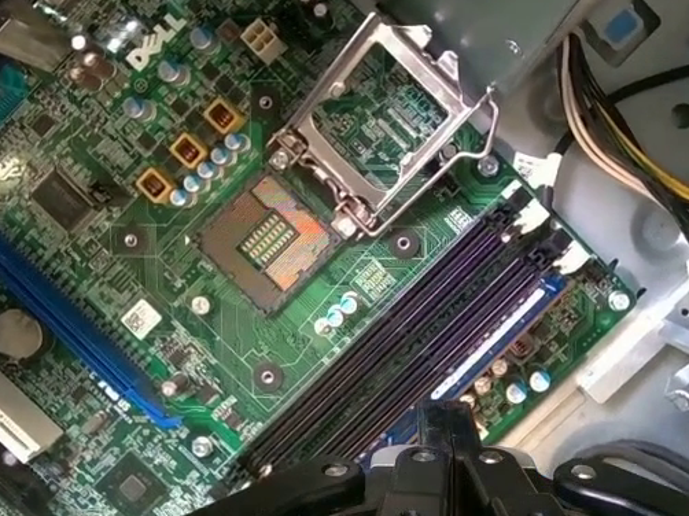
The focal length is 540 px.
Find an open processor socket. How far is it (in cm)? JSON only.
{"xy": [276, 238], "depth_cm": 20.9}
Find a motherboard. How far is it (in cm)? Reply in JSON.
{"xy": [92, 190], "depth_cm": 20.0}
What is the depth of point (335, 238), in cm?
20.5
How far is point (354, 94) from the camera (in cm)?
20.5
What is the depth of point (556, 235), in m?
0.19
